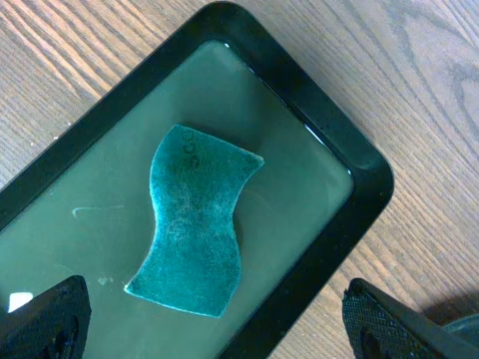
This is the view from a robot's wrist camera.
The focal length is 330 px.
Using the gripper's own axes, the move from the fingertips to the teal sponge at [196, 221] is 1.3 cm left, 4.4 cm down and 10.5 cm forward.
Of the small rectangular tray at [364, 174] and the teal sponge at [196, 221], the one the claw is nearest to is the teal sponge.
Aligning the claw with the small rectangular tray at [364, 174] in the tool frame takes 11.6 cm right and 3.5 cm down.
